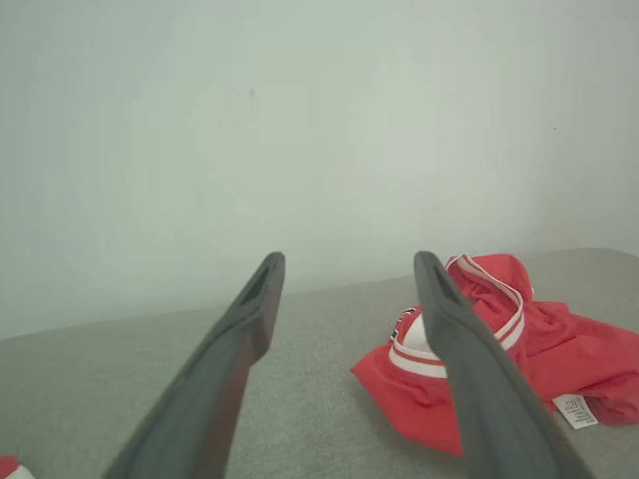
Q1. What's the camera depth reading for the garment at pixel (558, 353)? Answer in inches. Digits only.
A1. 10.1

Q2. the depth at point (337, 317)? Answer in inches. Digits only.
A2. 15.0

Q3. Can you tell me which is farther away, point (192, 207) or point (630, 412)?
A3. point (192, 207)

Q4. What distance is point (536, 55) from the camera at? Answer in inches. Digits only.
A4. 22.0

Q5. Who is nearer to the camera, point (194, 290) or point (179, 84)?
A5. point (179, 84)

Q6. From point (337, 317), how far is the garment at pixel (558, 353)? Answer in inches. Digits only.
A6. 8.8

Q7. How far back from the lens is point (446, 60)? Answer in inches. Digits only.
A7. 20.8

Q8. Q: distance between point (194, 290) and point (446, 60)? Answer in inches. Digits only.
A8. 22.8

